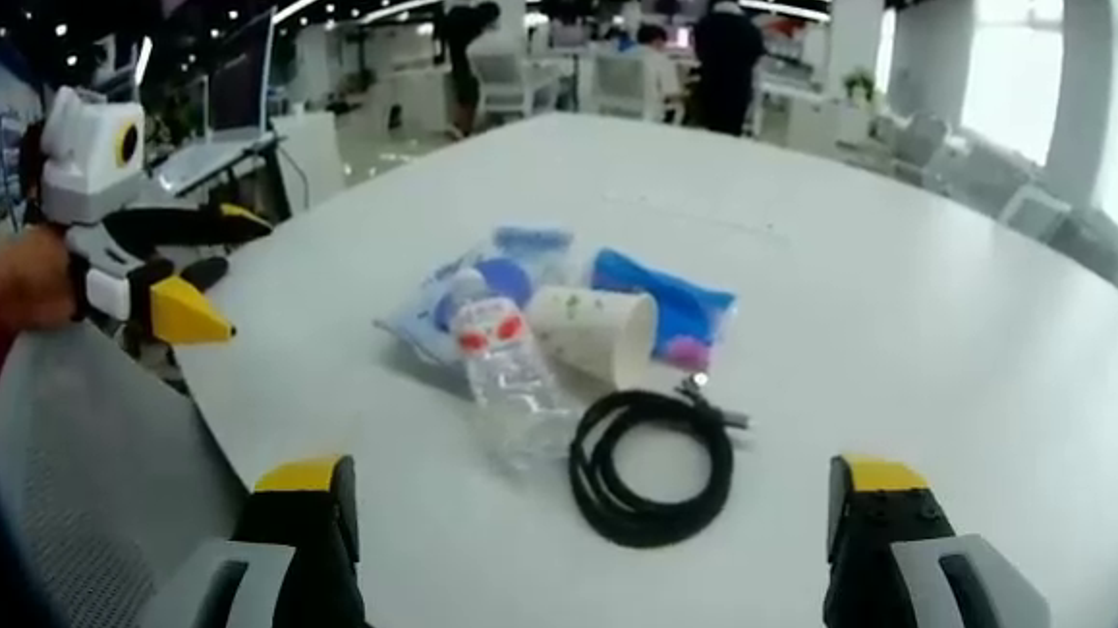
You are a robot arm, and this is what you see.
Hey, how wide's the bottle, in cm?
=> 5.2 cm
